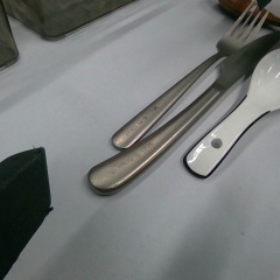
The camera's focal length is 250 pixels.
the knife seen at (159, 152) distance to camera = 14.5 centimeters
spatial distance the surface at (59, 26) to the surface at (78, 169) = 12.0 centimeters
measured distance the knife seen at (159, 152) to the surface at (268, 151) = 7.1 centimeters
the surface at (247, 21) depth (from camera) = 23.6 centimeters
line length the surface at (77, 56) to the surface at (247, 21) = 16.4 centimeters
